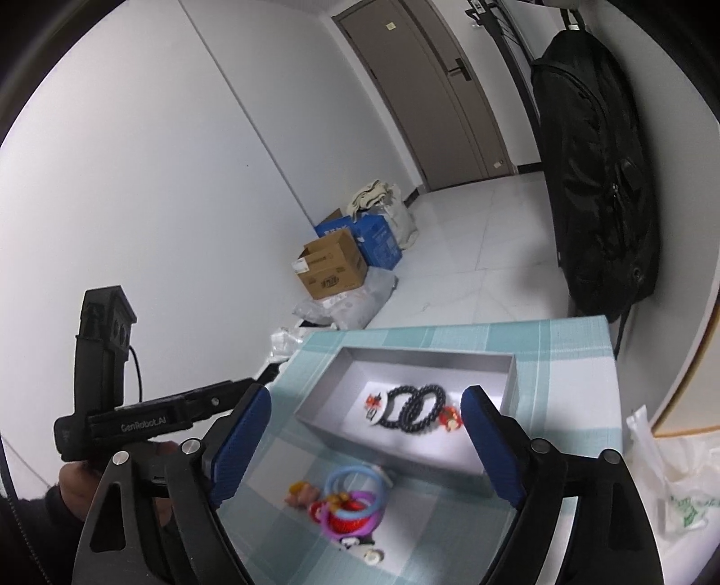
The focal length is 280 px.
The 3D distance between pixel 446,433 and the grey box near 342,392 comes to 12.3 centimeters.
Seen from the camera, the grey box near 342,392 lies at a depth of 29.8 centimeters.
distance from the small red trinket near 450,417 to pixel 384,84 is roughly 263.3 centimeters
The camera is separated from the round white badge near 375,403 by 27.6 centimeters.
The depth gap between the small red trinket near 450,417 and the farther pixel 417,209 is 192.4 centimeters.
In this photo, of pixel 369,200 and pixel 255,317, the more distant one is pixel 369,200.
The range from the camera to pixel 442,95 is 170.8 centimeters.
